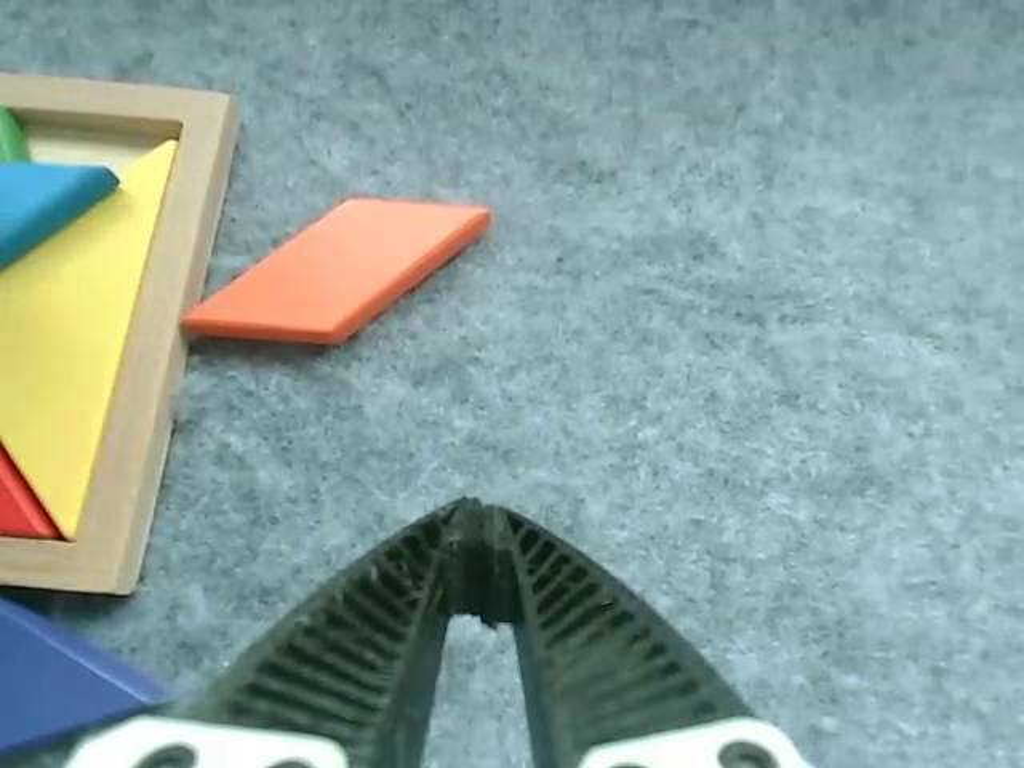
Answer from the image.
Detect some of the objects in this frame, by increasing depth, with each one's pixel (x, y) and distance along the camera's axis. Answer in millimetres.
1. blue triangle block: [53, 684]; 140 mm
2. red triangle block: [23, 514]; 148 mm
3. blue triangle block: [37, 200]; 160 mm
4. yellow triangle block: [68, 306]; 162 mm
5. orange parallelogram block: [338, 274]; 167 mm
6. green puzzle block: [13, 148]; 173 mm
7. wooden puzzle tray: [69, 120]; 179 mm

